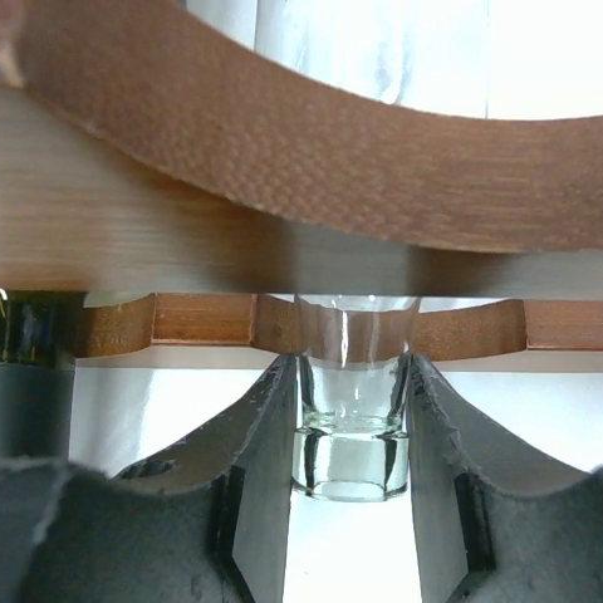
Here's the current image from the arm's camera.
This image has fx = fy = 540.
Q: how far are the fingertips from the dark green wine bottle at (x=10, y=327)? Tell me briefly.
It measures 3.3 inches.
